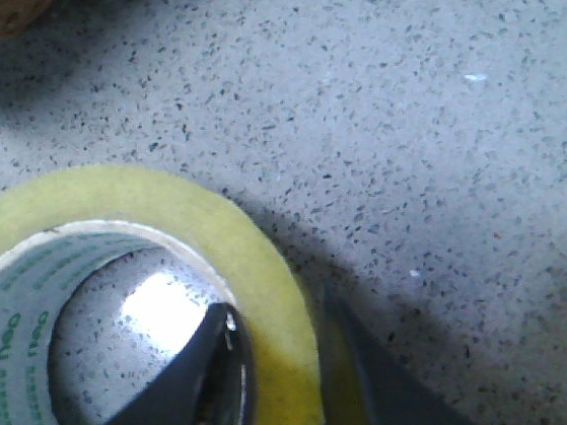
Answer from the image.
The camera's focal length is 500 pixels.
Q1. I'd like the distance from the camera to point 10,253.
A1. 125 millimeters.

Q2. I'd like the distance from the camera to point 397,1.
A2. 187 millimeters.

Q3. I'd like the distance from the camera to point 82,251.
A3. 146 millimeters.

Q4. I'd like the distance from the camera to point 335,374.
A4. 104 millimeters.

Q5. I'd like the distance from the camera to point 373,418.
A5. 72 millimeters.

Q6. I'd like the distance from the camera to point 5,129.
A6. 187 millimeters.

